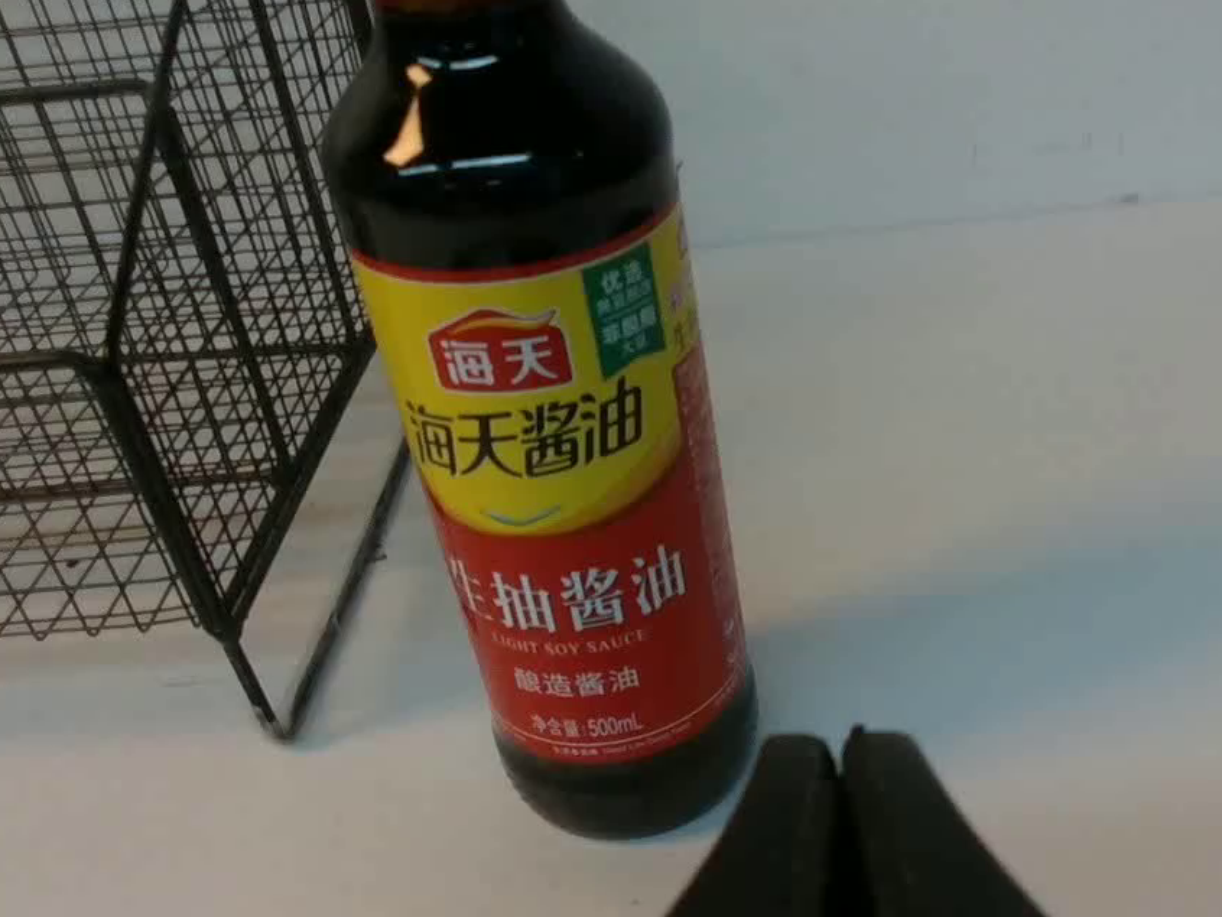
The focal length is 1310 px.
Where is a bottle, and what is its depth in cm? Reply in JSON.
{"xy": [501, 174], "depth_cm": 20.9}
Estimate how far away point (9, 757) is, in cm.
36.7
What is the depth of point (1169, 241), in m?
0.553
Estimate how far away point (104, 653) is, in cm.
39.9
